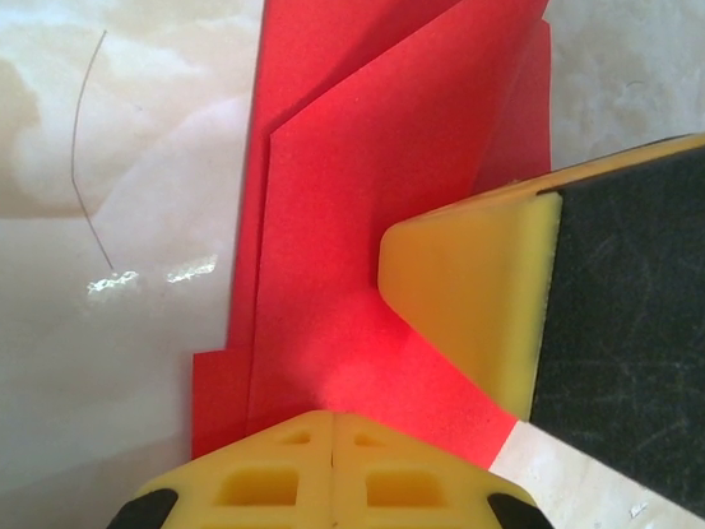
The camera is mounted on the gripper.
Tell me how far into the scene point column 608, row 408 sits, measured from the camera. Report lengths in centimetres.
~7 centimetres
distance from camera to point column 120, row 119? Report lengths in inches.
~3 inches
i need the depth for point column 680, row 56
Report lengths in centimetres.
~21 centimetres
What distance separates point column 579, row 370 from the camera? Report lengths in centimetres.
~7 centimetres
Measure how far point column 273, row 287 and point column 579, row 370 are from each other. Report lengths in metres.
~0.05 metres
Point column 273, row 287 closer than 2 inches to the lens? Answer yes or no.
no
